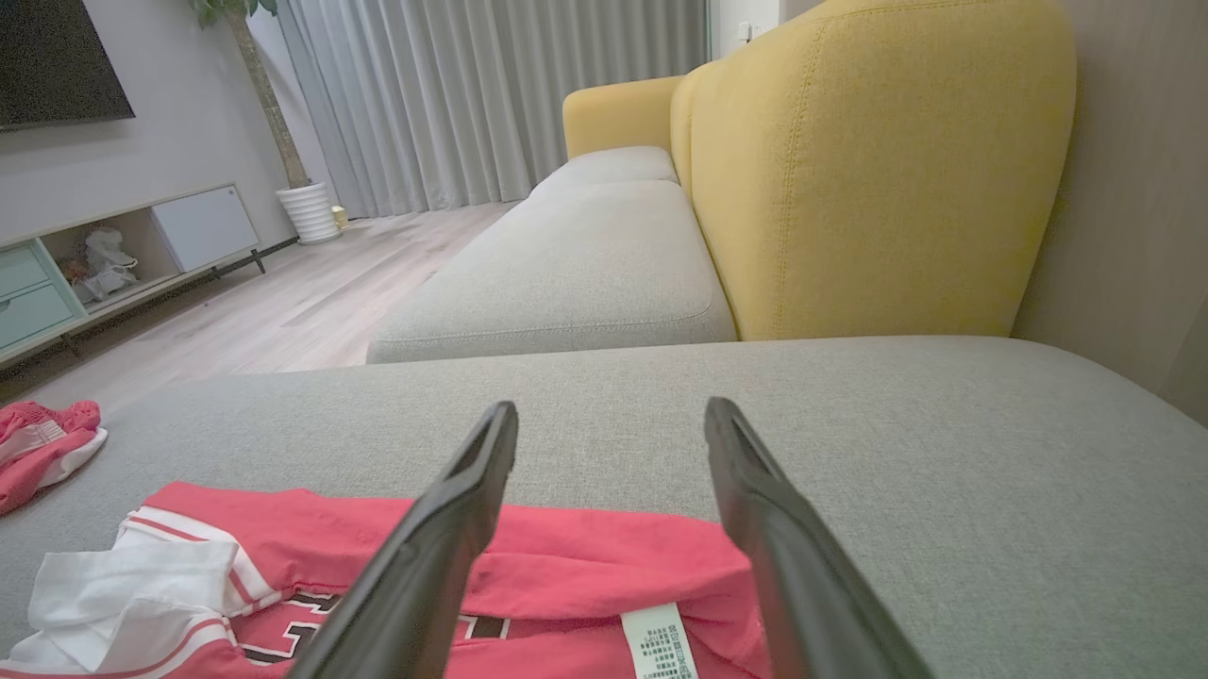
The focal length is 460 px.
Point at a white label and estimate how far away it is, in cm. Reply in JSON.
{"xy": [652, 625], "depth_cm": 20.0}
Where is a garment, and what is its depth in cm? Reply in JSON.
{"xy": [577, 567], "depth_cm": 22.7}
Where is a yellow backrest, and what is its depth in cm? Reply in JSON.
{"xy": [882, 116], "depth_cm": 44.0}
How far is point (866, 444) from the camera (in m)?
0.307
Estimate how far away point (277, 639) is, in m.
0.233
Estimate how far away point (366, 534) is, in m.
0.267
